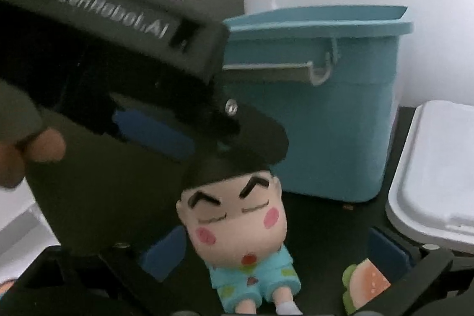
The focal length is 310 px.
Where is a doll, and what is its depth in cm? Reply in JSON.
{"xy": [241, 236], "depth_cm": 15.4}
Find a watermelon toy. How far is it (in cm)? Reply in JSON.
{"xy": [366, 284], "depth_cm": 15.6}
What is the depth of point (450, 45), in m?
0.417
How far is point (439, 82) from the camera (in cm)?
45.4
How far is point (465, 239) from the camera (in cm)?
19.3
